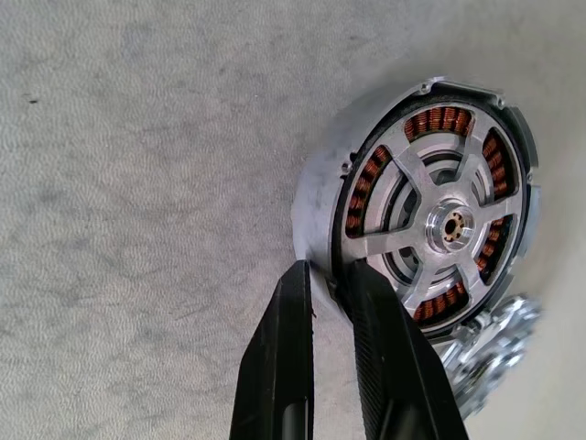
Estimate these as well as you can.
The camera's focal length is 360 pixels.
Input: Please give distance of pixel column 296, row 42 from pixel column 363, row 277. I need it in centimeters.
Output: 7.4 cm
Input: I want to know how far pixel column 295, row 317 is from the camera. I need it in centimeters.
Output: 7.3 cm
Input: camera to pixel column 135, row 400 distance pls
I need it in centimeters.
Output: 11.3 cm
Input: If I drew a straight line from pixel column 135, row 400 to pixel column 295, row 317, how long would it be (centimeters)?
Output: 7.3 cm
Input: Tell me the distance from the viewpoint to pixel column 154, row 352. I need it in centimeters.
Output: 11.2 cm
